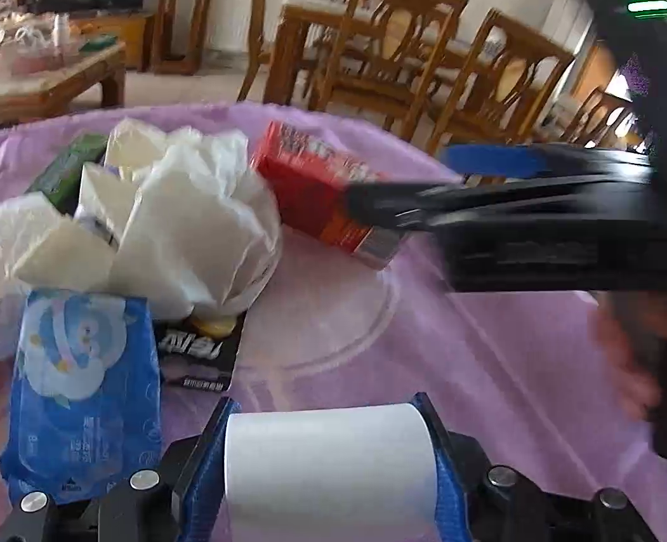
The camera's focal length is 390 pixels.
<question>Locate the purple-covered desk and estimate the distance from the camera (inches). Don't guess: give missing if it isn't shown.</question>
<answer>(461, 367), 7 inches</answer>
<question>Is there a white paper roll in this image? Reply YES or NO.</question>
<answer>YES.</answer>
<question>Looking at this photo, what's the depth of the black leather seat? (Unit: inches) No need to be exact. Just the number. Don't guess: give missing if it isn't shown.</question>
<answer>missing</answer>
<question>Estimate the camera's range to the surface at (430, 494). (Unit: inches) No need to be exact. Just the number.</question>
<answer>3</answer>
